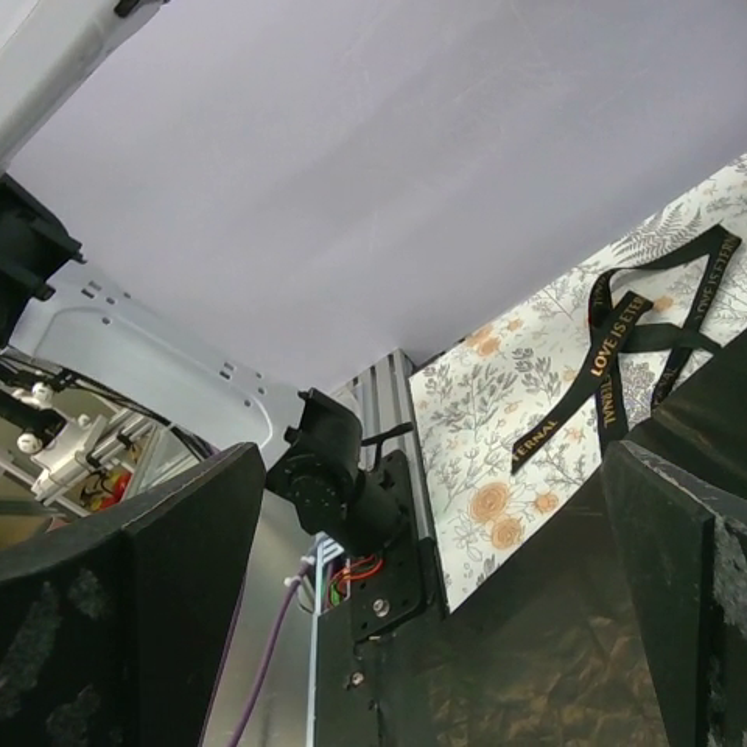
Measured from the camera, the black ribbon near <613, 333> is 53.2 centimetres away.
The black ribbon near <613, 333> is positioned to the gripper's right.
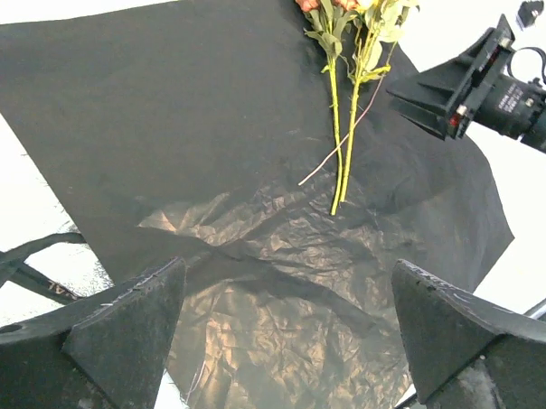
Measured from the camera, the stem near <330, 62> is 47.5 centimetres away.
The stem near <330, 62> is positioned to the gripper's right.
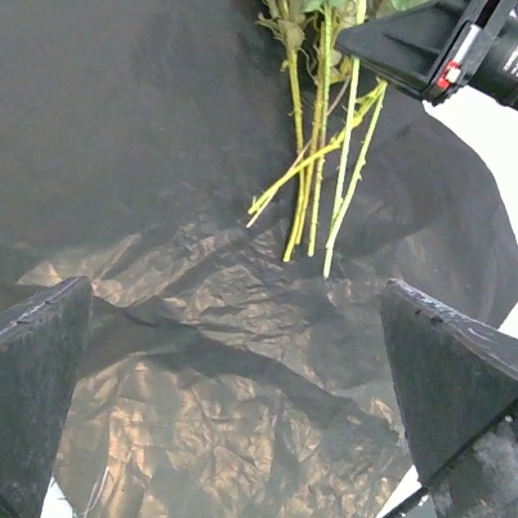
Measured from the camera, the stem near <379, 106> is 54.0 centimetres away.
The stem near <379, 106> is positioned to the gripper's right.
